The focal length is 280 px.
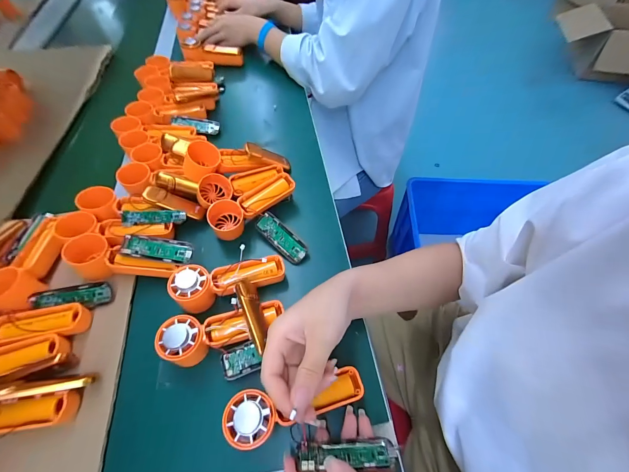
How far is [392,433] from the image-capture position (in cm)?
27.4

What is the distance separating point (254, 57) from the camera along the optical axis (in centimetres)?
66.0

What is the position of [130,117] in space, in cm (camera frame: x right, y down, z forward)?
(-30.9, -20.0, 47.8)

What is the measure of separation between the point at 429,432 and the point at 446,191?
0.761 metres

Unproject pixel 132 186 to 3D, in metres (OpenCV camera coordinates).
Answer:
(-0.259, -0.070, 0.404)

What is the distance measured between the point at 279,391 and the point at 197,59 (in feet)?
2.188

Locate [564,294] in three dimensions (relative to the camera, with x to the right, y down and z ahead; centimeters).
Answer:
(17.8, 4.2, 20.3)

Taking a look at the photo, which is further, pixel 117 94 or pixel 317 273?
pixel 117 94

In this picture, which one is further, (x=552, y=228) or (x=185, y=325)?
(x=185, y=325)

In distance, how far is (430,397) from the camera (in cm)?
41.8

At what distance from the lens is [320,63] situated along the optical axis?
0.526 metres

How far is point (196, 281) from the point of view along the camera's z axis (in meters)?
0.317

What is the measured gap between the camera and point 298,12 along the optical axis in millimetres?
752

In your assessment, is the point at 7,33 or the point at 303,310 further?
the point at 7,33

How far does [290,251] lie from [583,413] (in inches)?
11.80

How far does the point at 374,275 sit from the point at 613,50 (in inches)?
92.25

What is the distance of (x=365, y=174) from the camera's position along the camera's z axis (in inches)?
29.20

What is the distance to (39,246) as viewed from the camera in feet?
1.142

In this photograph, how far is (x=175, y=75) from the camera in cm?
55.3

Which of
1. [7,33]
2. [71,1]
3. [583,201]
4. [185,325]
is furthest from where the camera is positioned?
[71,1]

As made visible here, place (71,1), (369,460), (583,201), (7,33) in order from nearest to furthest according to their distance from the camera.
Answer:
(583,201), (369,460), (7,33), (71,1)

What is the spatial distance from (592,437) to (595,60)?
231.2 centimetres

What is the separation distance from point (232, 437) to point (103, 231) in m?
0.296
